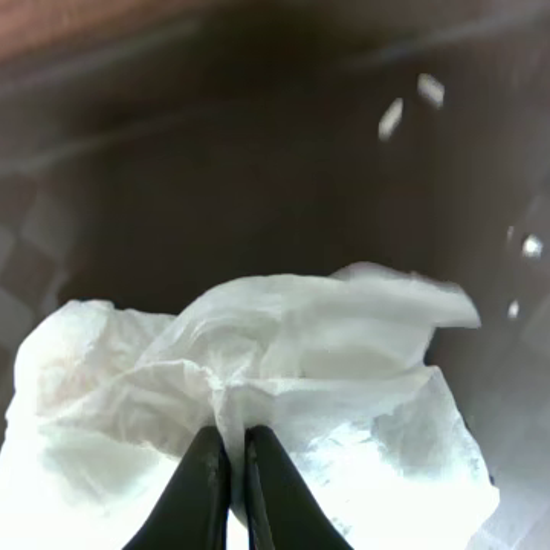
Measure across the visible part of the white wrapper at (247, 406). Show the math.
Actual size ≈ 9.4 cm
Edges: (9, 406), (456, 406)
Size in pixels = 456 - 9 = 447 px
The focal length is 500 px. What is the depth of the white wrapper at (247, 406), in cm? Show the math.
Depth = focal length · actual size / size in pixels = 500 · 9.4 / 447 = 10.5 cm
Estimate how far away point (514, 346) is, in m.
0.095
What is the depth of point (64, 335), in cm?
10.7
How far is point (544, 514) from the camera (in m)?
0.098
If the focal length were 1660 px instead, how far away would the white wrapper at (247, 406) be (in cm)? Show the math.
Depth = focal length · actual size / size in pixels = 1660 · 9.4 / 447 = 34.9 cm
